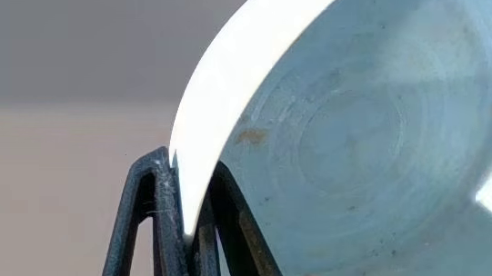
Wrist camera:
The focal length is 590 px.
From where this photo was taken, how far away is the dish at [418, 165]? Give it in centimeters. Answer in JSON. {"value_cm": 19.7}
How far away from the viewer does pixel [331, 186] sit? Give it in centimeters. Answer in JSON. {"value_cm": 19.2}
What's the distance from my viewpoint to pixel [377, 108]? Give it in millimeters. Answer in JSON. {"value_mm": 183}
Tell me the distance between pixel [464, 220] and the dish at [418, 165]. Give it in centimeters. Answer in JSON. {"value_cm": 2.9}
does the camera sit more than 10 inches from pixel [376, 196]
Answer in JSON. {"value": false}
